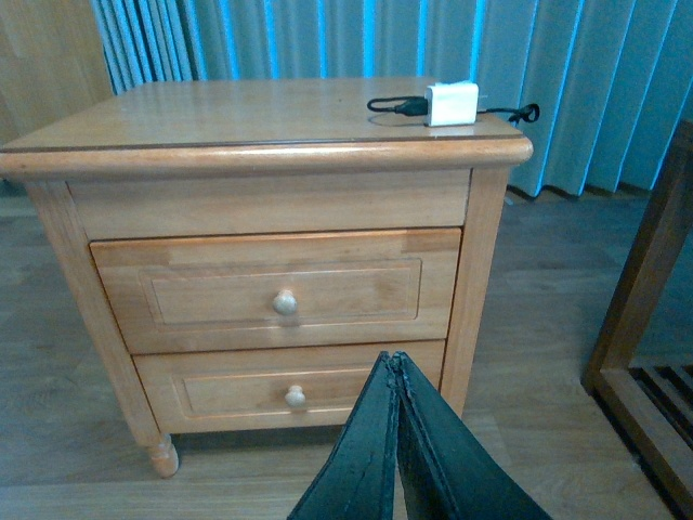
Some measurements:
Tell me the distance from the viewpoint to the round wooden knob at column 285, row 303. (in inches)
~17.7 inches

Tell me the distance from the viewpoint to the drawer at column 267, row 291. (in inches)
~18.1 inches

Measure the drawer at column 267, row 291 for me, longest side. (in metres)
~0.369 metres

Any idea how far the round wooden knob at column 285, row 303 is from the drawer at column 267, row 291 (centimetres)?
~2.5 centimetres

